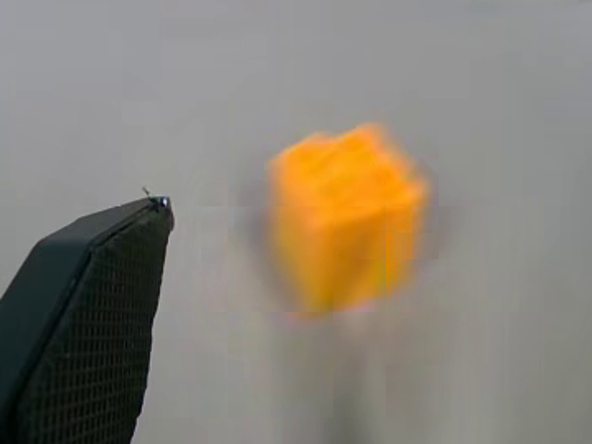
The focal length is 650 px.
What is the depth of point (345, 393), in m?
0.178
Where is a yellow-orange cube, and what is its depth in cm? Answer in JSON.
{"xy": [347, 213], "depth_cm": 16.9}
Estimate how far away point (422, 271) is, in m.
0.210
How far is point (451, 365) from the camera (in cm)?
18.7
